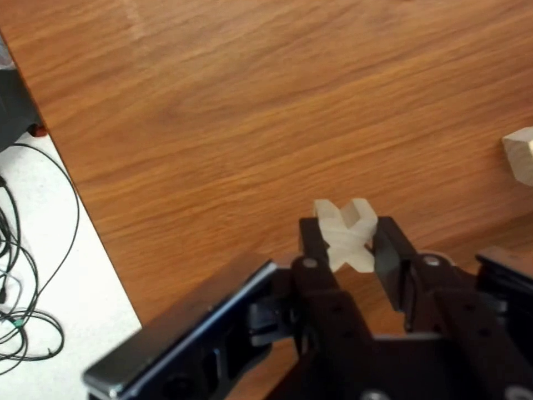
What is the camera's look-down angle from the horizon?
76°
